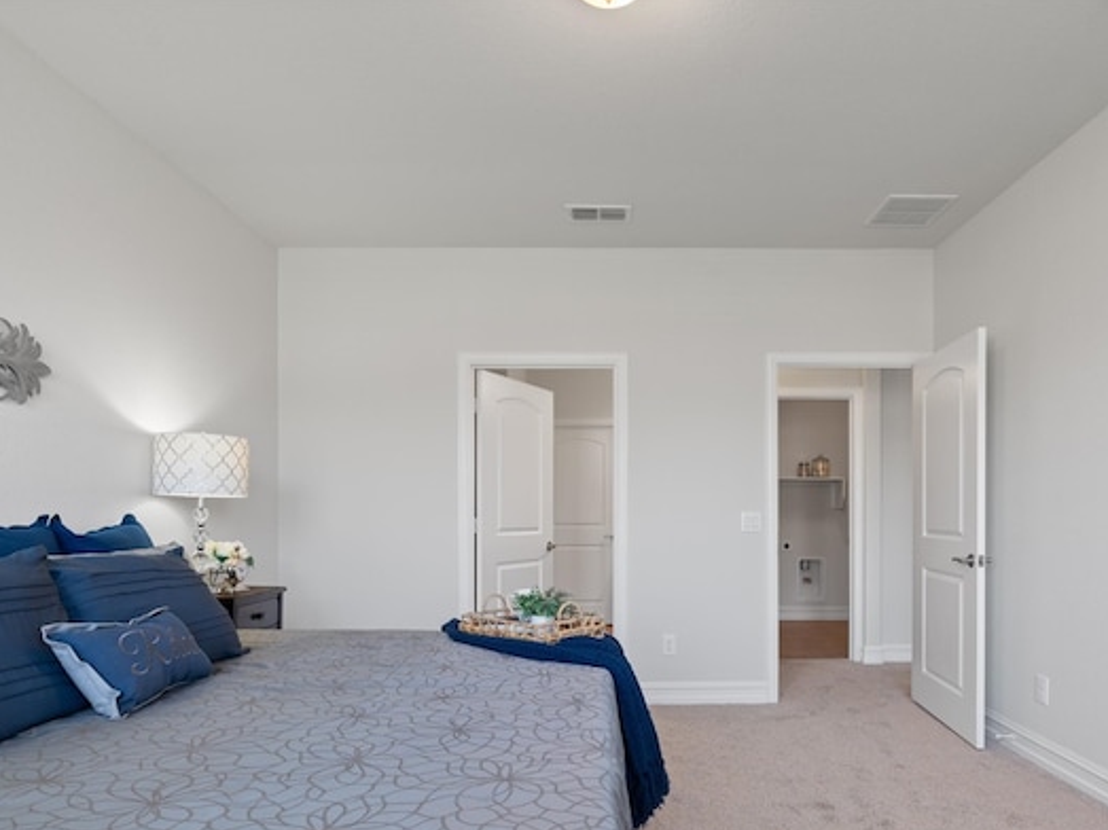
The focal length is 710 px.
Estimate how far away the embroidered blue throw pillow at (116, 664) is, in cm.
160.1
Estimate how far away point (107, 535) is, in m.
2.260
